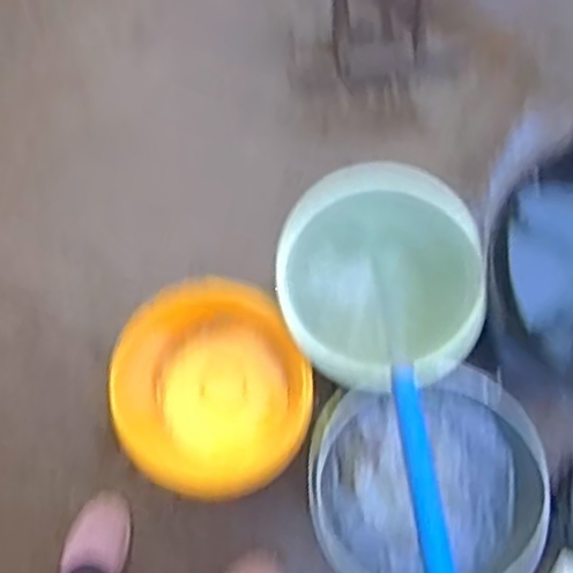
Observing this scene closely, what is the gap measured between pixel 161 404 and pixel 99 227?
13.06 inches

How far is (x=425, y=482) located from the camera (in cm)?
71.7

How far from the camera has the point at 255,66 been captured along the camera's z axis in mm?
1307

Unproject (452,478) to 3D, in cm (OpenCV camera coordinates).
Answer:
(22.8, 26.7, 106.9)

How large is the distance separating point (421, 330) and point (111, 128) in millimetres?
636

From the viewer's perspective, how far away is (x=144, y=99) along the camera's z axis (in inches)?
51.42

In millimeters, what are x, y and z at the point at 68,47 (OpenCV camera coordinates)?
(-394, -430, 1312)

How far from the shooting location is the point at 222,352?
4.083 ft

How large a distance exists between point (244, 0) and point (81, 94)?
33.5cm

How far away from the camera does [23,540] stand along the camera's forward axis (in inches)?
47.32

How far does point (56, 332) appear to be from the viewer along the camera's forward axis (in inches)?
49.81

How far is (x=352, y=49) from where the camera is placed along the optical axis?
4.326ft

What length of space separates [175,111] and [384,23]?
16.56 inches

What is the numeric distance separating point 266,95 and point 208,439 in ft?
1.967

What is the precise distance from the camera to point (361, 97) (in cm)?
134.3

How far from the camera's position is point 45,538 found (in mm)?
1206

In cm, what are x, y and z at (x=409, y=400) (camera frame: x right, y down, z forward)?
(12.7, 11.8, 79.8)
